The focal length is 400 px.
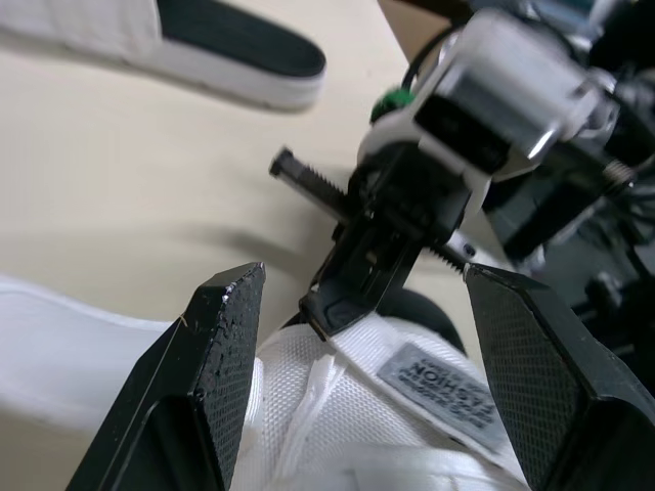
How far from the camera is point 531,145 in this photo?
0.125m

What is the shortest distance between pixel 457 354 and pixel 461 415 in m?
0.034

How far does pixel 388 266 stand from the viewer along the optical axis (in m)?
0.169

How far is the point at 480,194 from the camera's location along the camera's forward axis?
0.173 m

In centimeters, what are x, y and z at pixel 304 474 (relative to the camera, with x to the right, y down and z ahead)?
(-0.6, 6.1, 10.6)

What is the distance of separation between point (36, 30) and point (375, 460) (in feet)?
1.024

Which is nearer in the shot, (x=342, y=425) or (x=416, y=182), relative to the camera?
(x=342, y=425)

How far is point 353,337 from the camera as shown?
141 millimetres

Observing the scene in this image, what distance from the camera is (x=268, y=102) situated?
310 mm

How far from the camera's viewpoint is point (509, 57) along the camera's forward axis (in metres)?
0.123

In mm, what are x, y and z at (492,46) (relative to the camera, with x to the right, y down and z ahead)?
(51, -61, 123)

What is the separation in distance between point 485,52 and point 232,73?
212mm

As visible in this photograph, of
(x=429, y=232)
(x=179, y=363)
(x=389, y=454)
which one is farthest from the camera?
(x=429, y=232)

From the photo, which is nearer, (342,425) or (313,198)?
(342,425)

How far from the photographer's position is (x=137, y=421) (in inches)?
2.24

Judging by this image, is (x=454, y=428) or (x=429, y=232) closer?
(x=454, y=428)

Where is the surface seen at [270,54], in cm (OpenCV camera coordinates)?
(-4.4, -14.7, 31.0)

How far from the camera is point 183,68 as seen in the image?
0.281 meters

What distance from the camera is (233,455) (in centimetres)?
7.7

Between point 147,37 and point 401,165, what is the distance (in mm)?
205

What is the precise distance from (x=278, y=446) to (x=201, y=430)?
5.5 cm

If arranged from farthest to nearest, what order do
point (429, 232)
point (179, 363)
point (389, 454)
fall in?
point (429, 232) > point (389, 454) > point (179, 363)

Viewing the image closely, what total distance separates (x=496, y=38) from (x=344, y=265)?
0.096m
